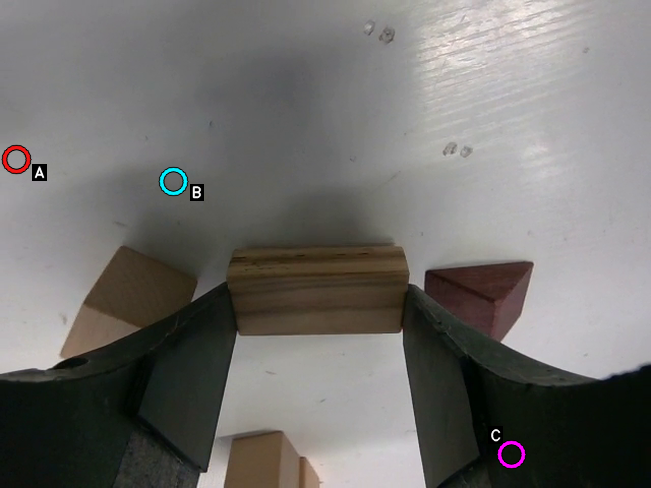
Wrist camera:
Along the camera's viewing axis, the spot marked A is 12 cm out.
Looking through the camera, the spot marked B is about 13 cm away.
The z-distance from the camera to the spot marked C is 6 cm.
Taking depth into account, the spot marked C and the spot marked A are 15 cm apart.
